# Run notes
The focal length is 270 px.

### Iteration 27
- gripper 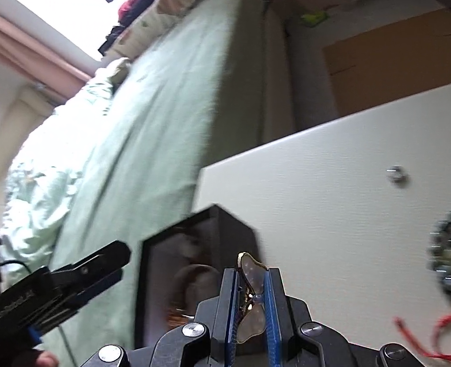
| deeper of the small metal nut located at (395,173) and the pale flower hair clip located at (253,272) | The small metal nut. |

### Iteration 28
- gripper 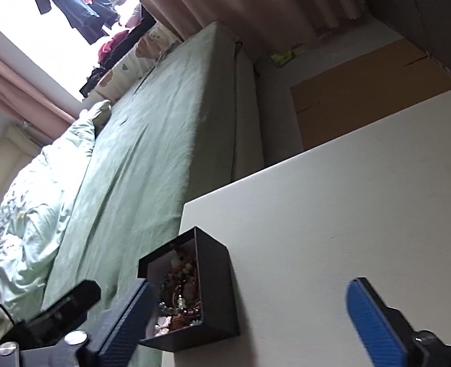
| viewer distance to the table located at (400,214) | 22 centimeters. |
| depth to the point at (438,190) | 20 centimeters. |
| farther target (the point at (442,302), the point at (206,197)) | The point at (206,197). |
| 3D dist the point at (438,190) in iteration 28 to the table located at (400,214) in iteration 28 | 5 centimeters. |
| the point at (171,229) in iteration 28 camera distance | 45 centimeters. |
